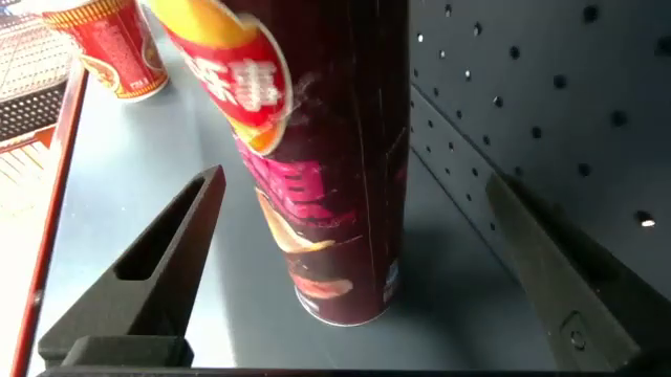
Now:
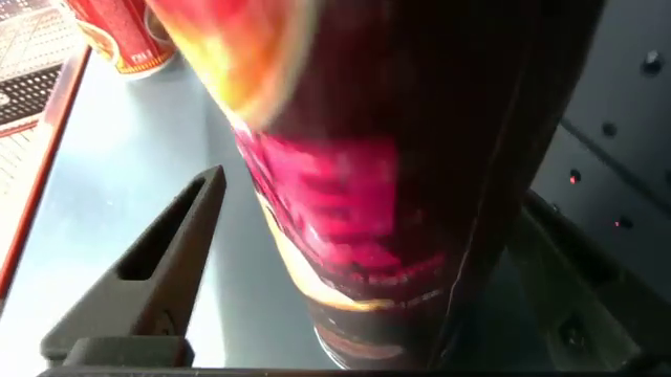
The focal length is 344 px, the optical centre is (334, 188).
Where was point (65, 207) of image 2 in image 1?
[82, 215]
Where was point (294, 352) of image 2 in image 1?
[281, 314]
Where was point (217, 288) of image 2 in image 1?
[218, 271]
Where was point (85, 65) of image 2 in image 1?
[83, 91]
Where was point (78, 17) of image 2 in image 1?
[84, 53]
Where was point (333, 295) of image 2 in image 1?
[302, 243]
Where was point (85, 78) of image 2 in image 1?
[85, 102]
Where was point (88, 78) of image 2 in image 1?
[88, 102]
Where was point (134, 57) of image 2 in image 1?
[132, 84]
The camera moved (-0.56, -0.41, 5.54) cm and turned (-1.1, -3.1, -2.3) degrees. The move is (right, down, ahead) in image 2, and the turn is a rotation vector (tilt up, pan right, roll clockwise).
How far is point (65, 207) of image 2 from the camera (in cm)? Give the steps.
In image 1: (82, 215)
Lens distortion: small
Without the rotation = (82, 215) rotated by (1.1, 3.1, 2.3) degrees = (109, 198)
Shift in x = 109 - 65 = 44 px
Pixels from centre = 109 - 334 = -225 px
Depth = (focal length · move right - pixels from centre · move ahead) / shift = (344 · (-0.56) - (-225) · 5.54) / 44 = (-192.64 - (-1246.5)) / 44 = 1053.86 / 44 = 24.0 cm
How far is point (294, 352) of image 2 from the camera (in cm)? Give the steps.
In image 1: (281, 314)
Lens distortion: small
Without the rotation = (281, 314) rotated by (1.1, 3.1, 2.3) degrees = (295, 304)
Shift in y = 304 - 352 = -48 px
Pixels from centre = 304 - 188 = 116 px
Depth = (focal length · move down - pixels from centre · move ahead) / shift = (344 · (-0.41) - 116 · 5.54) / (-48) = (-141.04 - 642.64) / (-48) = -783.68 / (-48) = 16.3 cm
